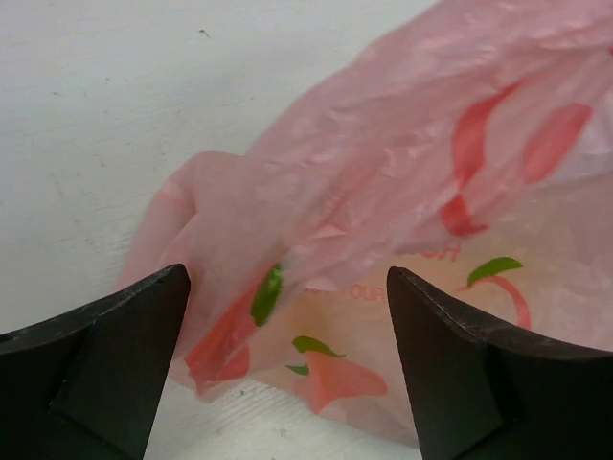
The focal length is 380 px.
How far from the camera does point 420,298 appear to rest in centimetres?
11.3

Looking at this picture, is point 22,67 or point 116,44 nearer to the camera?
point 22,67

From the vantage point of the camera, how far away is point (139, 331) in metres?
0.11

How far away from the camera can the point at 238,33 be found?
12.81 inches

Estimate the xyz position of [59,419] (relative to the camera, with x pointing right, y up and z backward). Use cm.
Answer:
(-4.8, -3.7, -7.5)

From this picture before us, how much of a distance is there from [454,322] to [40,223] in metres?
0.27

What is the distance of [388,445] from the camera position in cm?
31.3

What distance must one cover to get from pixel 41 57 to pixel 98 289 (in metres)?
0.17

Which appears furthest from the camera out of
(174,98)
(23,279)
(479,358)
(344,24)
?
(344,24)

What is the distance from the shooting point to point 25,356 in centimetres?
6.6

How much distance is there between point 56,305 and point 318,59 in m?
0.29

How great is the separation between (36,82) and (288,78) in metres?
0.19

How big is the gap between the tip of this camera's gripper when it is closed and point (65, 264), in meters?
0.18

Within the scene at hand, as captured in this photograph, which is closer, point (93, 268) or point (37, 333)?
point (37, 333)

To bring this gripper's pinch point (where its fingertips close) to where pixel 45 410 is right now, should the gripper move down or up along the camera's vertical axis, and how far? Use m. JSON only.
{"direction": "down", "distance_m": 0.017}

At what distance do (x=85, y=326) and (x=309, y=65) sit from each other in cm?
31.8

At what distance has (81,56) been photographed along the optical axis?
0.912 feet

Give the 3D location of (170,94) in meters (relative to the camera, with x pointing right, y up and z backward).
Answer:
(-0.102, 0.110, -0.296)

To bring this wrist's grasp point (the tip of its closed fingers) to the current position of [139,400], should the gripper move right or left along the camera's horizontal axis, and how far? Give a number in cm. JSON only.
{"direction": "left", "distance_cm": 4.2}

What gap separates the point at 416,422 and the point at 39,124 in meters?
0.29

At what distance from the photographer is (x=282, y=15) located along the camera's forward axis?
0.34m

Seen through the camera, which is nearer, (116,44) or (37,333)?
(37,333)

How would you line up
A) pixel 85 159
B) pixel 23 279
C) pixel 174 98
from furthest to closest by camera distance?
1. pixel 174 98
2. pixel 85 159
3. pixel 23 279

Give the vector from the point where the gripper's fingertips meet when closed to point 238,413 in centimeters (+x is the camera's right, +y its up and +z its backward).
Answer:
(-3.9, -11.7, -12.8)

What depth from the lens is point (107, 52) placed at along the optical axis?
0.28 meters

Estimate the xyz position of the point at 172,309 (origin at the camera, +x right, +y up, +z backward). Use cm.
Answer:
(-4.7, -2.8, -13.9)

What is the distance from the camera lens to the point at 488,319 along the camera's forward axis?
0.09 m
